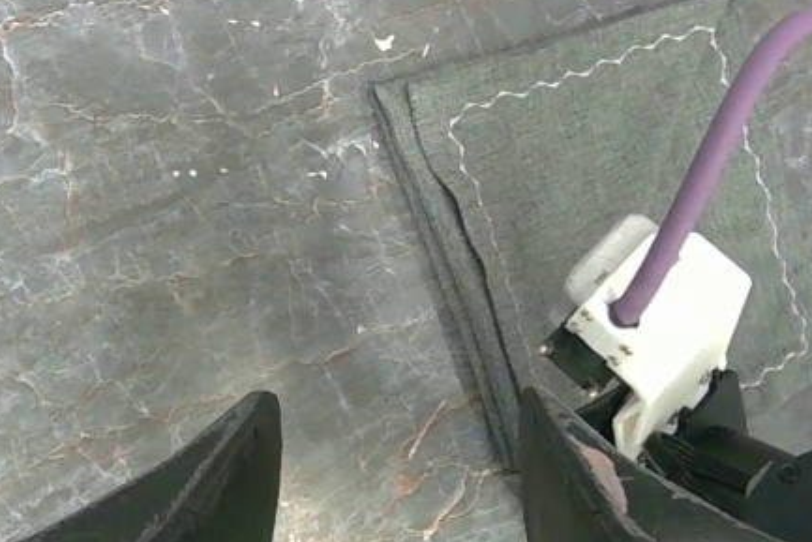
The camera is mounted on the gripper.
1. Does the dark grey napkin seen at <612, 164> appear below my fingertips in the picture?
no
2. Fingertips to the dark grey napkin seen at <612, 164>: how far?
13.4 in
